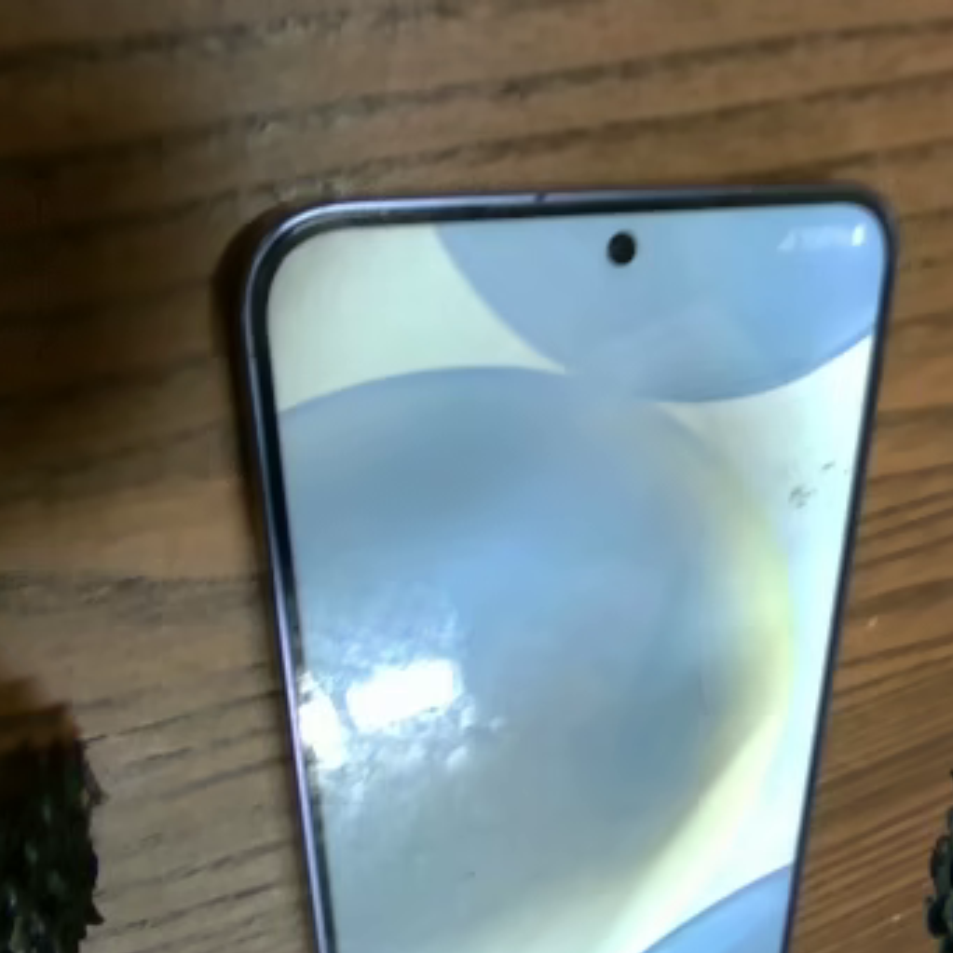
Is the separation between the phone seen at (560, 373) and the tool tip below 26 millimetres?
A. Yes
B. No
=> B. No
